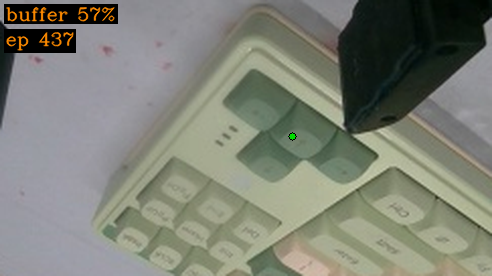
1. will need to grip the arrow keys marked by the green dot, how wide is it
Close to 1.7 cm.
